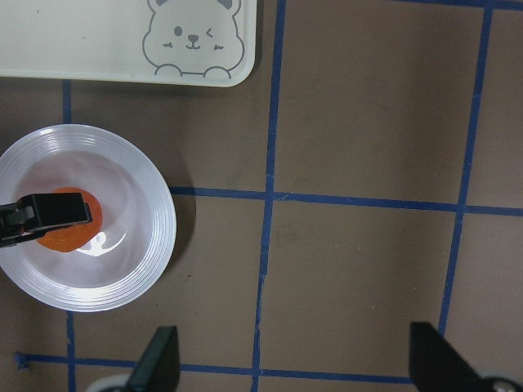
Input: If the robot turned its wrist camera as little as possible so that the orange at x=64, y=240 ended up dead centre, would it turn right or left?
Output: left
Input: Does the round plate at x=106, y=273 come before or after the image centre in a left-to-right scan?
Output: before
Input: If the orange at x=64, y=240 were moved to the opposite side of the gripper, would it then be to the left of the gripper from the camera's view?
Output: no
